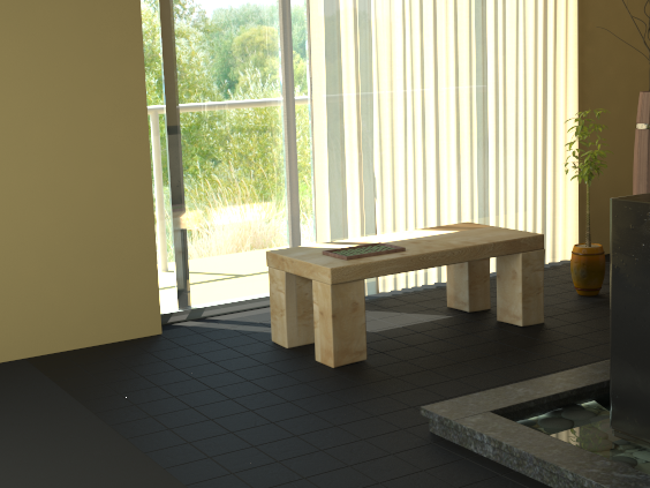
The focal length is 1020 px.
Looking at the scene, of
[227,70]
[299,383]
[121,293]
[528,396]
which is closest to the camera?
[528,396]

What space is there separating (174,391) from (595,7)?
11.4 feet

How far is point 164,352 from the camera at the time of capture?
434 cm

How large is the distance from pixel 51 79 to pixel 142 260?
89 centimetres

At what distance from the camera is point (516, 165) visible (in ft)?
18.5

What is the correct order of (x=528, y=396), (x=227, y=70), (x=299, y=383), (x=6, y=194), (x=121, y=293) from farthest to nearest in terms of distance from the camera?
1. (x=227, y=70)
2. (x=121, y=293)
3. (x=6, y=194)
4. (x=299, y=383)
5. (x=528, y=396)

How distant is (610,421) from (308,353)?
1.44m

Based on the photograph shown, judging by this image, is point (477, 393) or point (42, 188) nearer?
point (477, 393)

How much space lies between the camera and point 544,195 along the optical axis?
5753 mm

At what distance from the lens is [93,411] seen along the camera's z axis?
361cm

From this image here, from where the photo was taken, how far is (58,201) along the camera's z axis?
170 inches

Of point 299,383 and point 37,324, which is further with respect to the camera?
point 37,324

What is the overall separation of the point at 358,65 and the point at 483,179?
1.01 m

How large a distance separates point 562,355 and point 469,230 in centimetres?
85

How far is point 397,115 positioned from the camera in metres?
5.14

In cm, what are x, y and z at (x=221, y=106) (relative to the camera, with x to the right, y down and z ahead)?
(-49, -66, 486)

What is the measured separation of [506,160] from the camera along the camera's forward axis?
5.58m

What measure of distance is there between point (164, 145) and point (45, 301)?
92cm

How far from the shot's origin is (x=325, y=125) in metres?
4.93

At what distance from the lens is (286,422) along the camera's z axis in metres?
3.43

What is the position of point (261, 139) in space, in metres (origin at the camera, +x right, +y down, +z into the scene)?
(-0.31, -0.51, 4.99)

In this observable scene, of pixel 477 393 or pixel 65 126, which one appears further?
pixel 65 126

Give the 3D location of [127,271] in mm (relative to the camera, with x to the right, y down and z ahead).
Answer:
(-882, 123, 4526)
